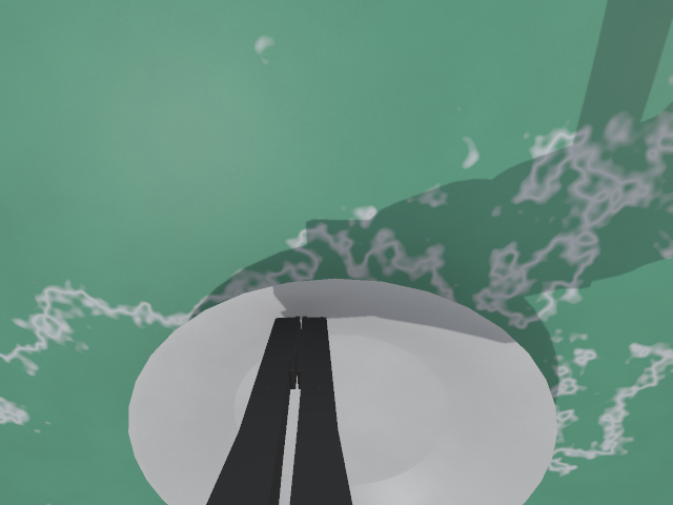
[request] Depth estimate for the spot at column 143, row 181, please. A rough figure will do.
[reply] Around 13 centimeters.
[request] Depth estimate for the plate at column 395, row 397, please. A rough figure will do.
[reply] Around 17 centimeters.
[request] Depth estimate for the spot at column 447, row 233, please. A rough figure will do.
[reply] Around 14 centimeters.
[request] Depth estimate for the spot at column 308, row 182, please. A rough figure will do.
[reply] Around 13 centimeters.
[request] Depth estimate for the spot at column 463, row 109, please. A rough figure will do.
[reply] Around 12 centimeters.
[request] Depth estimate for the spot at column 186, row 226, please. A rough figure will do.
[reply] Around 14 centimeters.
